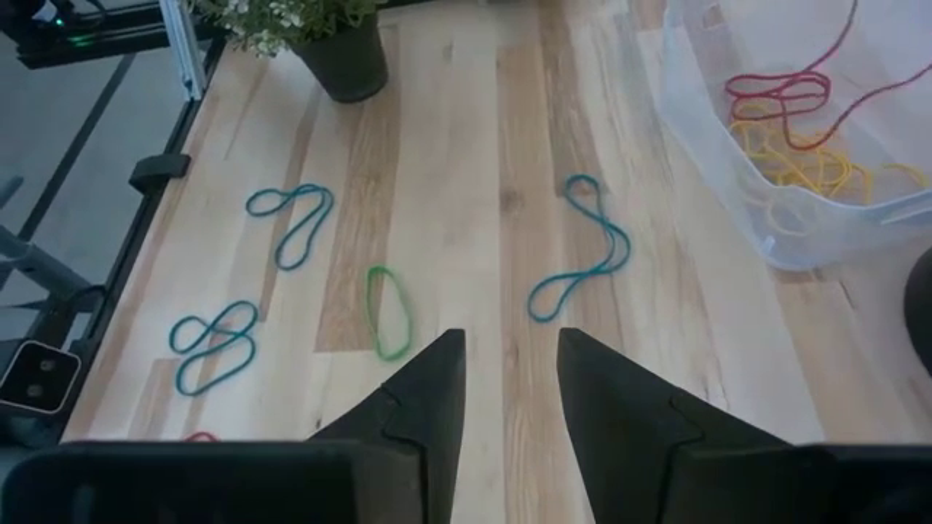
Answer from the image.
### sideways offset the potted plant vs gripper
12.2 cm to the left

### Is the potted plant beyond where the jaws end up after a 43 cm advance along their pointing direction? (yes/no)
no

